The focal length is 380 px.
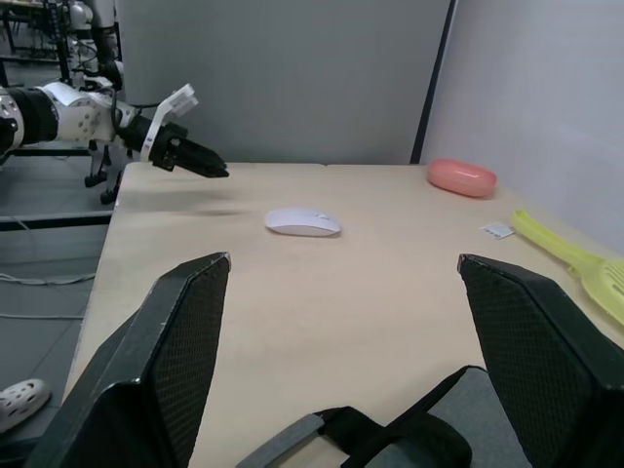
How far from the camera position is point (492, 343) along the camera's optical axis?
0.09 meters

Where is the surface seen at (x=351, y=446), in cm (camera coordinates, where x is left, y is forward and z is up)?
(-2.9, 28.2, -16.0)

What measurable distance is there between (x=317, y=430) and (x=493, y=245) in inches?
17.53

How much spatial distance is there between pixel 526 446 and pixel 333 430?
246mm

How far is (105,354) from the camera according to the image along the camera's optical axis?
62mm

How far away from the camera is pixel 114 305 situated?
381 millimetres

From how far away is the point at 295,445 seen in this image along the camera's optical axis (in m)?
0.28

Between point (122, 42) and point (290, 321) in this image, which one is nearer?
point (290, 321)

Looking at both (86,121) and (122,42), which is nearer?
(86,121)

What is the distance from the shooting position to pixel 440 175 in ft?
2.60

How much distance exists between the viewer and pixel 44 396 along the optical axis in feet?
3.28

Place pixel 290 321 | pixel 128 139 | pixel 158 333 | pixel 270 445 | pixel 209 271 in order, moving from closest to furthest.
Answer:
pixel 158 333, pixel 209 271, pixel 270 445, pixel 290 321, pixel 128 139

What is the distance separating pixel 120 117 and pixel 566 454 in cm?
56.6

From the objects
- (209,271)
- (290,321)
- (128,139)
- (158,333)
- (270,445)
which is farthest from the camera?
(128,139)

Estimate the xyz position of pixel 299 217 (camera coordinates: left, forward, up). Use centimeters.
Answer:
(1.9, 56.7, 1.9)

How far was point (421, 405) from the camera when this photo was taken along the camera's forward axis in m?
0.28

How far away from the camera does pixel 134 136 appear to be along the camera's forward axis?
51.6 cm

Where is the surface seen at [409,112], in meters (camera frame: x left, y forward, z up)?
(-0.233, 0.912, 0.282)

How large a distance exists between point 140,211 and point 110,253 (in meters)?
0.10

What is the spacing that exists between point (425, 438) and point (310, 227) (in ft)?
1.13

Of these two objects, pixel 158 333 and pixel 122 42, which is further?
pixel 122 42

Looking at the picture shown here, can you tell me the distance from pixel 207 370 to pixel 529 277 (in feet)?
0.23

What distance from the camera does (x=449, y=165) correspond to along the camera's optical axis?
80.4cm
